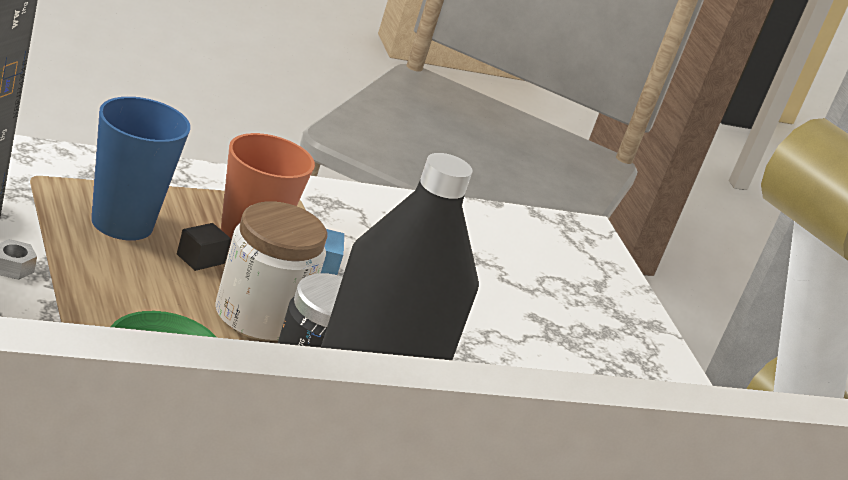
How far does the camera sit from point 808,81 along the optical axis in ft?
13.167

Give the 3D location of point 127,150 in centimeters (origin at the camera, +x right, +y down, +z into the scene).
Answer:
(-25.7, -7.8, 127.7)

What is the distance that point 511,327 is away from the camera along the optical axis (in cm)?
140.3

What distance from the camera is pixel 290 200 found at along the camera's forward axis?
4.420ft

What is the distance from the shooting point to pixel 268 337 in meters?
1.254

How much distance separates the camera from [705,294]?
10.064ft

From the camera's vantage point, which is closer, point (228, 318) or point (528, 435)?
point (528, 435)

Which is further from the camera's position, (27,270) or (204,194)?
(204,194)

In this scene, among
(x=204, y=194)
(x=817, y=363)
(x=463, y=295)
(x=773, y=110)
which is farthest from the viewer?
(x=773, y=110)

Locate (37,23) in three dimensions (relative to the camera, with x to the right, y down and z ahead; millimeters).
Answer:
(-854, -478, 3253)

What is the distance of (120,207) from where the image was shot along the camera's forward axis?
4.305 ft

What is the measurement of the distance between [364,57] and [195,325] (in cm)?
245.4

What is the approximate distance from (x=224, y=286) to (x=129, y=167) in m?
0.139

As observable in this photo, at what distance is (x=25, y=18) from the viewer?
106.4cm

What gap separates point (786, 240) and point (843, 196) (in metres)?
1.636

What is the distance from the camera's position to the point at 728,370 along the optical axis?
2674 millimetres

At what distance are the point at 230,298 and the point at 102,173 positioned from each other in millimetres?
171
